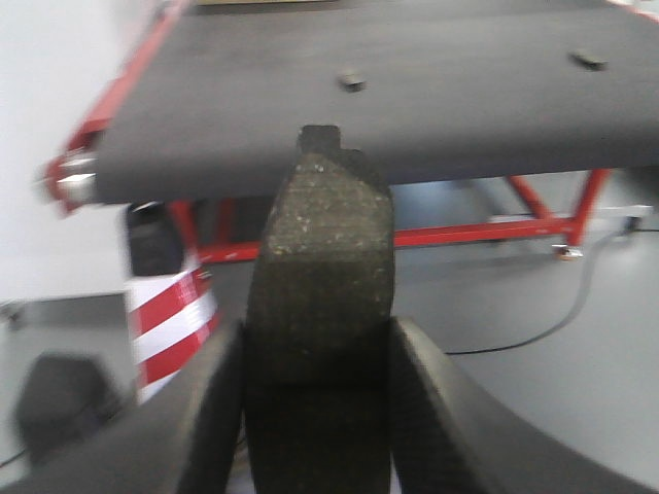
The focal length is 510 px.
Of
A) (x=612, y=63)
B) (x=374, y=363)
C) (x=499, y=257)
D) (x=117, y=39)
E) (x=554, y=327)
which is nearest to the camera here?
(x=374, y=363)

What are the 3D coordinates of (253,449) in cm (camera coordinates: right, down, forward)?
(-1.6, 5.6, 12.6)

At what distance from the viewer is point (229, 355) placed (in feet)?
0.361

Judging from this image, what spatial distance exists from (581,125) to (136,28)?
1.026m

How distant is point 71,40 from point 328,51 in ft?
1.889

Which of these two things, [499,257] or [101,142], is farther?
[499,257]

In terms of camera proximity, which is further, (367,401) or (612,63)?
(612,63)

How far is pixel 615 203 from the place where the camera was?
209.0 cm

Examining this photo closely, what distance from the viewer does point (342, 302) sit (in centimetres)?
11.8

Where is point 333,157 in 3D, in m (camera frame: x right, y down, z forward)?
(0.004, -0.019, 0.141)

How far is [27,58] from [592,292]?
174.4cm

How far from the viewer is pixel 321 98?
0.947 meters

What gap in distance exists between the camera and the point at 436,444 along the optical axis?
84mm

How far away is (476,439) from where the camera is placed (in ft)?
0.247

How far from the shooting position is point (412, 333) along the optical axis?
11.2cm

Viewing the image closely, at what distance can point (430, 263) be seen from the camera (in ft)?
6.002

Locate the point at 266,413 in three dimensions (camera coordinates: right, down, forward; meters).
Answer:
(-0.012, 0.046, 0.123)

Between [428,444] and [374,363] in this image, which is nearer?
[428,444]

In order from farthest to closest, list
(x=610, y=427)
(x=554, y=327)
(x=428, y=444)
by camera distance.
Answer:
(x=554, y=327) → (x=610, y=427) → (x=428, y=444)

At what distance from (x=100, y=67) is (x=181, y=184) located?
0.532 meters

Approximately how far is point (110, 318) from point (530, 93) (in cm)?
141.4

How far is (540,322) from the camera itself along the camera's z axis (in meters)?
1.580

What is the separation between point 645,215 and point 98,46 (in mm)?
1971
